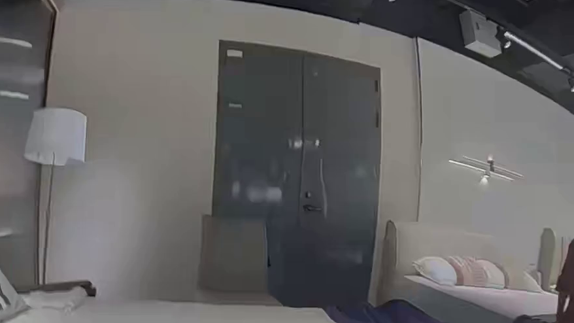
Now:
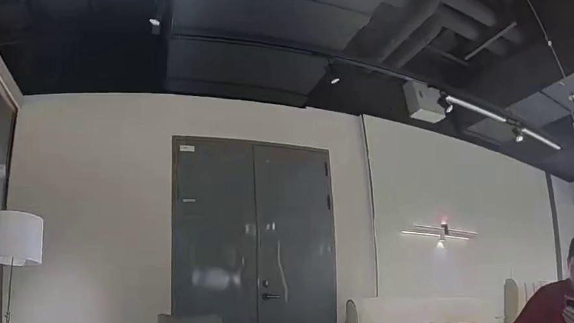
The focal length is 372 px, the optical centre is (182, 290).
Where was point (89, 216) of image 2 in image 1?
[132, 117]
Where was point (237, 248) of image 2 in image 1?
[279, 161]
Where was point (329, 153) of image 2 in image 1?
[380, 71]
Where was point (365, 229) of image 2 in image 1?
[411, 152]
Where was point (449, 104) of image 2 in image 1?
[507, 40]
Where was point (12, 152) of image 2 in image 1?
[51, 55]
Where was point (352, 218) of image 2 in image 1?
[399, 140]
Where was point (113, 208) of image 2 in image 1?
[156, 110]
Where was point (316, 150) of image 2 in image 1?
[367, 67]
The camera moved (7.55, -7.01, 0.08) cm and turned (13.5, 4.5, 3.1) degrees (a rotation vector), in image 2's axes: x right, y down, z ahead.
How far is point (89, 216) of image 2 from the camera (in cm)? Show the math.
Match in image 1: (132, 117)
Lens distortion: too large to triangulate
Estimated depth ~ 289.8 cm
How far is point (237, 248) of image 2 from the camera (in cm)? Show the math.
Match in image 1: (279, 161)
Lens distortion: too large to triangulate
Estimated depth ~ 304.0 cm
